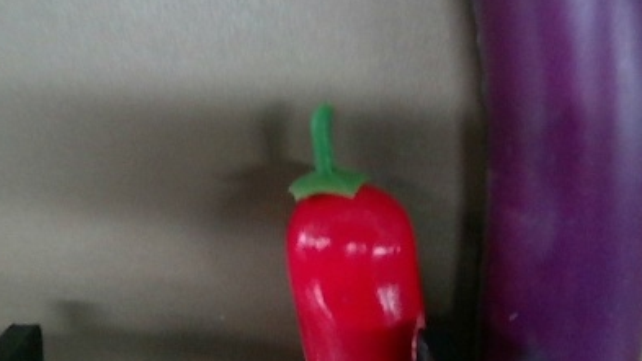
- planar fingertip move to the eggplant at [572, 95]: Right: 76 millimeters, then up: 66 millimeters
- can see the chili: Yes
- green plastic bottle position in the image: Green plastic bottle not visible
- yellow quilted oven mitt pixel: Not visible
